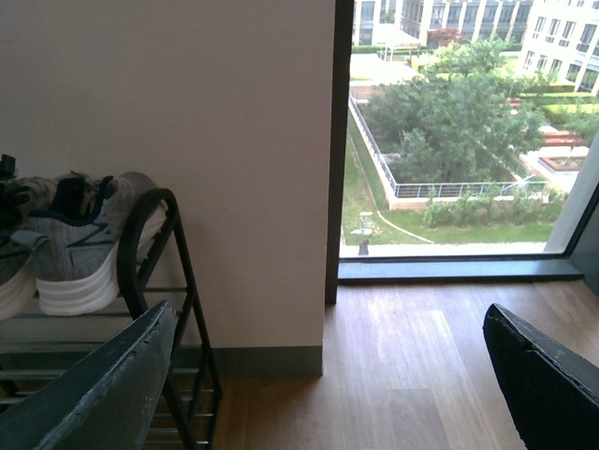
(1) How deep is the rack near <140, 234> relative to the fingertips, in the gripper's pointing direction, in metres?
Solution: 0.293 m.
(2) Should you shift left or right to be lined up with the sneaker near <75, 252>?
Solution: left
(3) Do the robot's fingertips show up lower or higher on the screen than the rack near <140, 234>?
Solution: In the picture, the robot's fingertips appear lower than the rack near <140, 234>.
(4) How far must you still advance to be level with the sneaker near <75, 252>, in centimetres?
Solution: Estimated 23.6 cm.
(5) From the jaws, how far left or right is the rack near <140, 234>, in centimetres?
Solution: It's 19.3 cm to the left.
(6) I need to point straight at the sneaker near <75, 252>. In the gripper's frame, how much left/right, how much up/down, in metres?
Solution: Shift 0.236 m to the left and 0.138 m down.
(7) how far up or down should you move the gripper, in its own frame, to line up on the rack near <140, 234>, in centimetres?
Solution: For the arm to point straight at the rack near <140, 234>, its up/down shift in the end effector's frame is 15.1 cm down.
